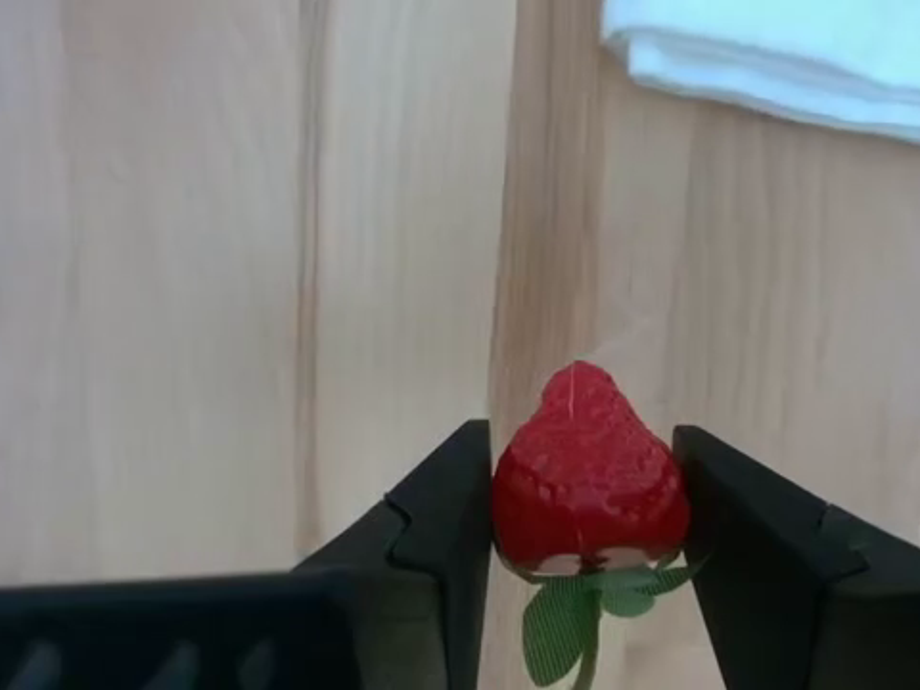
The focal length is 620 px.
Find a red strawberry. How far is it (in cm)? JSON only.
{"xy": [587, 485], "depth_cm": 8.6}
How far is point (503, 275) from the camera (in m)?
0.153
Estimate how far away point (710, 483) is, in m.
0.086
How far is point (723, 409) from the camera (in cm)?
17.2
